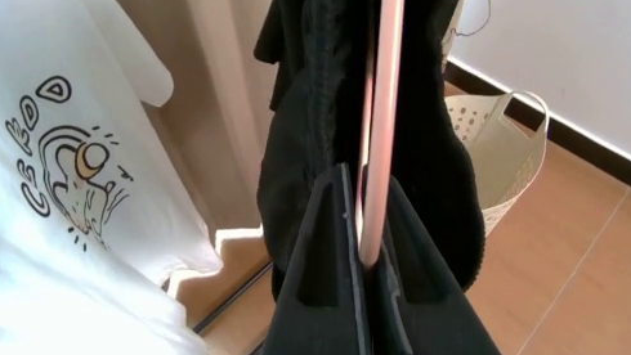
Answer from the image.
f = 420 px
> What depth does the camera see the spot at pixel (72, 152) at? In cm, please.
Approximately 51.8 centimeters.
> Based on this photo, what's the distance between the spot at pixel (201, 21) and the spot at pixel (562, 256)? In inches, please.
It's about 47.6 inches.
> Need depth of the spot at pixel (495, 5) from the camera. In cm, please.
134.5 centimeters, roughly.
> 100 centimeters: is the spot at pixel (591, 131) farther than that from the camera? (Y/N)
Y.
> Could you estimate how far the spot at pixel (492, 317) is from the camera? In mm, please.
1160 millimeters, roughly.
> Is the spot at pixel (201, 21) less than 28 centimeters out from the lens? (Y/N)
N.
